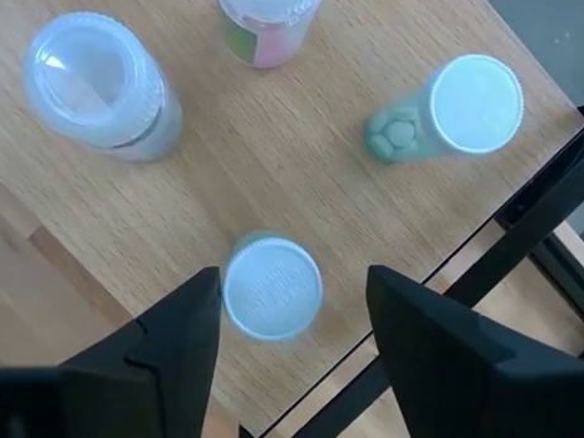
Prompt: With image x growing to the right, if the target is the upright teal bottle located at (274, 289) and the gripper is at the green bottle located at (455, 108), is the error (target x minus gripper x) positive or negative?
Options: positive | negative
Response: negative

Prompt: To close the gap between the upright teal bottle located at (274, 289) and the green bottle located at (455, 108) by moving only the upright teal bottle located at (274, 289), which way should the arm slide it in the image, right or left?
Options: right | left
Response: right

